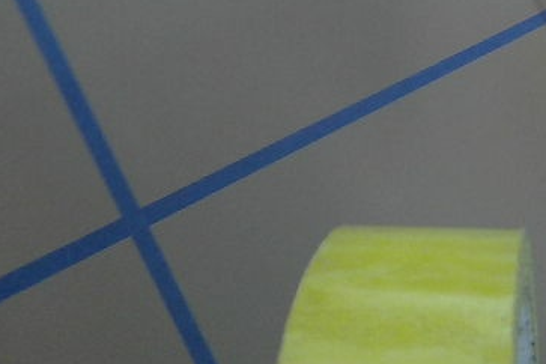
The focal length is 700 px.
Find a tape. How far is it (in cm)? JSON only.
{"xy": [408, 322], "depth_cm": 15.7}
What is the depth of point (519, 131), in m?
0.51
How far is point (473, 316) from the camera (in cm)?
15.6
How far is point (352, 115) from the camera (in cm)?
43.6
